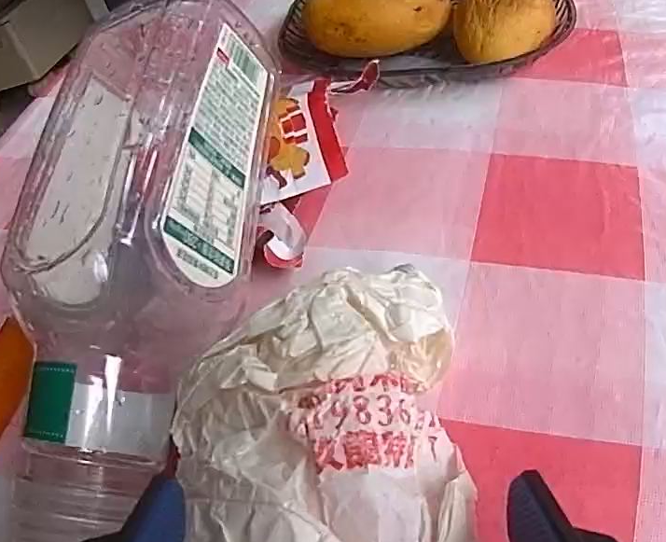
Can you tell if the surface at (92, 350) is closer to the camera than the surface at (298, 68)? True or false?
true
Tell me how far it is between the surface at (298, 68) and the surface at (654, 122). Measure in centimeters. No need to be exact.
17 cm
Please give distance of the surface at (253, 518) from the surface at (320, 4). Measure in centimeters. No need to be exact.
23 cm
